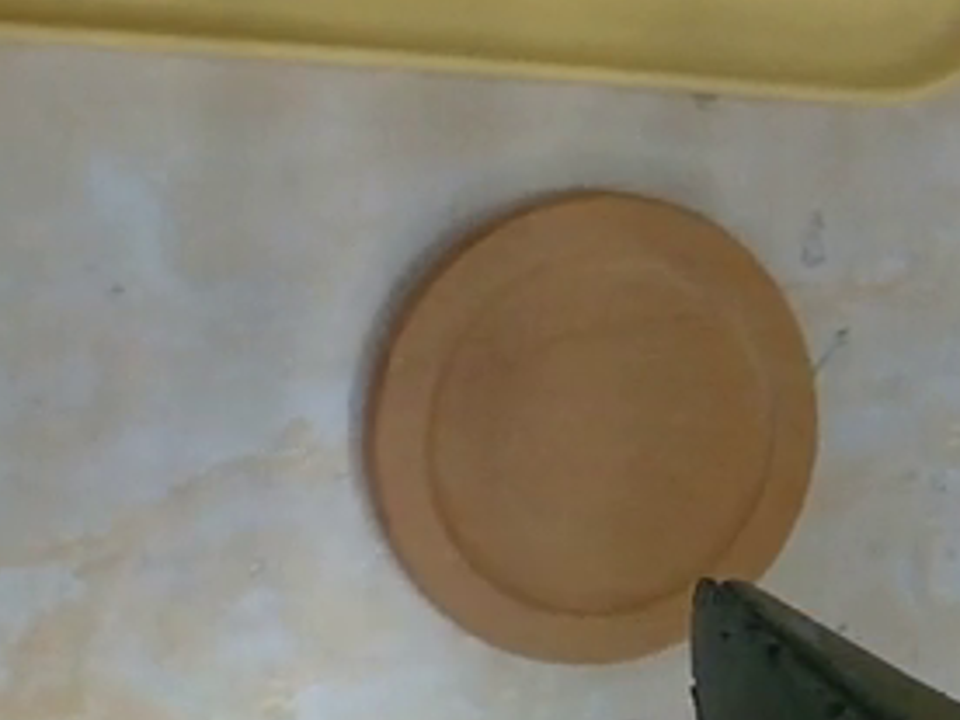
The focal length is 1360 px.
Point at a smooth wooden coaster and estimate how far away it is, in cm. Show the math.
Pixel: (593, 426)
Opposite edges: (412, 572), (766, 279)
Size in the image = √((766 − 412)² + (572 − 279)²) = 460 px
True size ≈ 8.7 cm
Depth = focal length × true size ÷ size in the image = 1360 × 8.7 ÷ 460 = 25.7 cm
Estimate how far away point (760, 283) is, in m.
0.258
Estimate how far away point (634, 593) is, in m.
0.263
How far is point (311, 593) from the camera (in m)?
0.257
